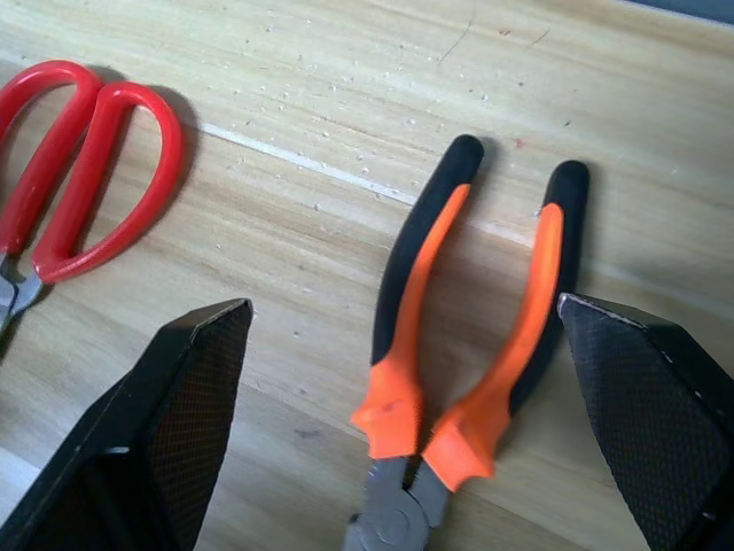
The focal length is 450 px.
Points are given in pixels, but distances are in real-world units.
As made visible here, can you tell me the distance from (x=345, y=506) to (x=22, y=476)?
0.115 m

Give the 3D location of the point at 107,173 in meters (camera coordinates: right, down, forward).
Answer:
(-0.100, -0.039, 0.177)

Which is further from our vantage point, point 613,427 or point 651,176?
point 651,176

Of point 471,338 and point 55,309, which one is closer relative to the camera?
point 471,338

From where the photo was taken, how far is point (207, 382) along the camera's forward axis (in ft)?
0.249

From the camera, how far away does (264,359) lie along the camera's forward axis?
153mm

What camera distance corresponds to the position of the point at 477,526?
0.131 meters

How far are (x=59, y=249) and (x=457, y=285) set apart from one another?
145mm

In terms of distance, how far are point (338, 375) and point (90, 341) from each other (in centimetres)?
9.3

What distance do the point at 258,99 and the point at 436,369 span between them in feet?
0.404

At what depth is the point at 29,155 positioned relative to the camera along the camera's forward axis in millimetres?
185

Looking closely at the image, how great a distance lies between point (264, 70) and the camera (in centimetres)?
18.1

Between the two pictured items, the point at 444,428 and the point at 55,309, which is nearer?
the point at 444,428

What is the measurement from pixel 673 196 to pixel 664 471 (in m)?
0.106

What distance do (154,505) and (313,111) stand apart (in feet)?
0.482

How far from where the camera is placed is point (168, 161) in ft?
0.546

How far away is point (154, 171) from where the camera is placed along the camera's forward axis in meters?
0.176

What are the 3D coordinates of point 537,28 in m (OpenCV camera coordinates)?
(0.064, -0.088, 0.163)

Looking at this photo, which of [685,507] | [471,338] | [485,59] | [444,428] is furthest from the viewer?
[485,59]

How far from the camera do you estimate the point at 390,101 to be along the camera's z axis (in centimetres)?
16.9

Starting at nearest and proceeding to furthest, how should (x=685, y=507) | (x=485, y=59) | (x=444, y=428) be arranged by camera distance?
1. (x=685, y=507)
2. (x=444, y=428)
3. (x=485, y=59)

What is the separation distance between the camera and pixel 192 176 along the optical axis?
0.568ft

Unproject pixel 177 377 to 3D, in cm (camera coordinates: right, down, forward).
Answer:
(-2.7, 1.5, 6.6)
